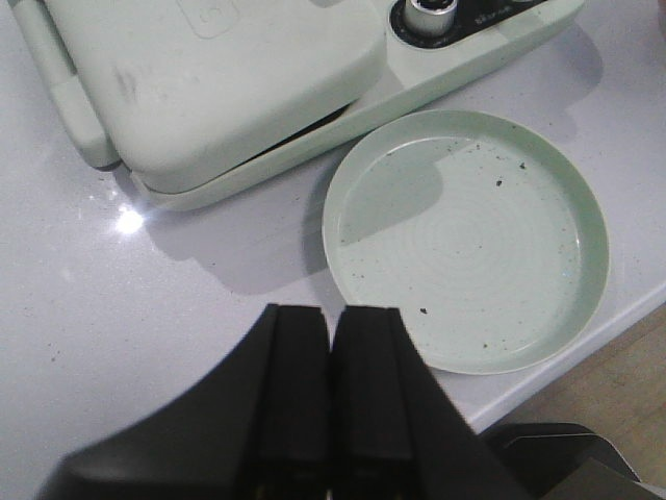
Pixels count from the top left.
distance from camera to pixel (383, 423):
7.6 cm.
camera depth of pixel (127, 40):
28.5 cm.
sensor-to-pixel (318, 33) distance:
28.1 cm.
pixel (393, 210) distance to camera:
35.2 cm.
lens-to-pixel (21, 274) distance:
33.4 cm.
direct distance pixel (21, 274)–pixel (127, 40):
16.8 cm.
camera-to-pixel (548, 20) distance:
35.2 cm.
